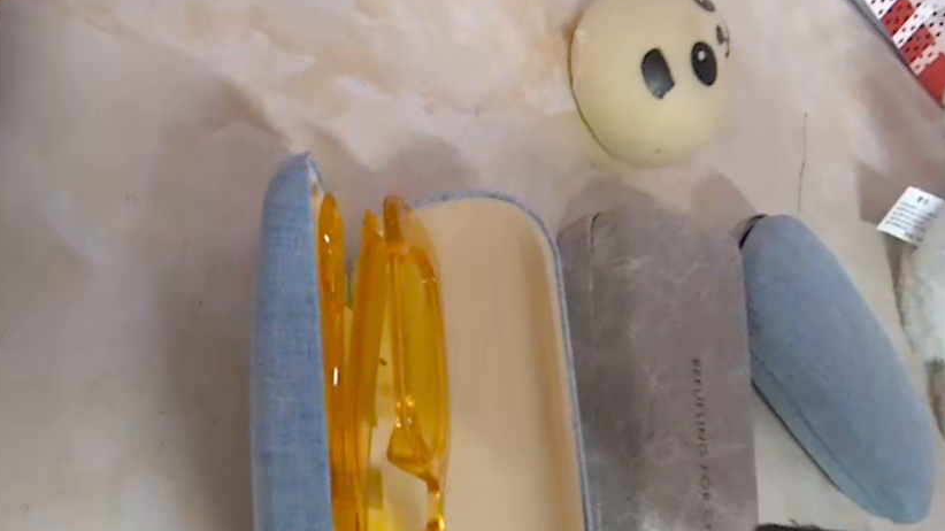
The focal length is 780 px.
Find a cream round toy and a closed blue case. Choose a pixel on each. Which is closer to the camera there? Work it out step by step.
Cream round toy: pixel (646, 71), depth ≈ 27.9 cm
Closed blue case: pixel (840, 367), depth ≈ 32.1 cm
Comparison: 27.9 < 32.1
Closer: cream round toy
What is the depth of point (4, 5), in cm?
18.5
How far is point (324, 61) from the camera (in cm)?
23.7
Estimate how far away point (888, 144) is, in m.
0.469
